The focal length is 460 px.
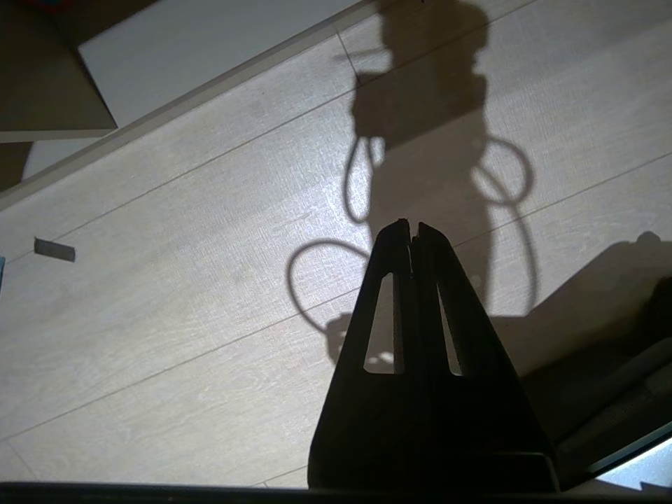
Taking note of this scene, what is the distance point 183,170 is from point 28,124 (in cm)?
18.6

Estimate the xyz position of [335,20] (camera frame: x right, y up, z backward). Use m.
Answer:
(0.001, 0.202, -0.401)

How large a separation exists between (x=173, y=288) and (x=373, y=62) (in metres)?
0.337

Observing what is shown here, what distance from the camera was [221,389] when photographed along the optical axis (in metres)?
0.581

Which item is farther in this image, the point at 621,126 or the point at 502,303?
the point at 502,303

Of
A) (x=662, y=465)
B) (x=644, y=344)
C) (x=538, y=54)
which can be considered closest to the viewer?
(x=662, y=465)

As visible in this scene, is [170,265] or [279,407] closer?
[170,265]

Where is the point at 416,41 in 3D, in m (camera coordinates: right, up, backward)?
(0.080, 0.208, -0.448)

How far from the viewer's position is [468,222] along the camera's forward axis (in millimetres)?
492

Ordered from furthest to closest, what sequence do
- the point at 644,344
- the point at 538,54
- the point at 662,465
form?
the point at 644,344 > the point at 538,54 > the point at 662,465

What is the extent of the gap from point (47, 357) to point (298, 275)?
0.338 m

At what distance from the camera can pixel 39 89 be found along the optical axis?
0.352 m

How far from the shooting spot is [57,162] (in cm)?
44.6

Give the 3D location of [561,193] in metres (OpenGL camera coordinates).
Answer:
(0.242, 0.063, -0.473)

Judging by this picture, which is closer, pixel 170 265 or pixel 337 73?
pixel 337 73

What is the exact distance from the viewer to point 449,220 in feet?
1.623

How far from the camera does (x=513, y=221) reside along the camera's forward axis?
48.7cm

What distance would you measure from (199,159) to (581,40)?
16.04 inches

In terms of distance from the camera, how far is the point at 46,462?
25.21 inches

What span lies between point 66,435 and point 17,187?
0.350 meters

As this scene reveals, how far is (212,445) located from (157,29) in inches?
19.24

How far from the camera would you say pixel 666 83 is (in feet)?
1.421

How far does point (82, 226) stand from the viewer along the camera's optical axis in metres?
0.538
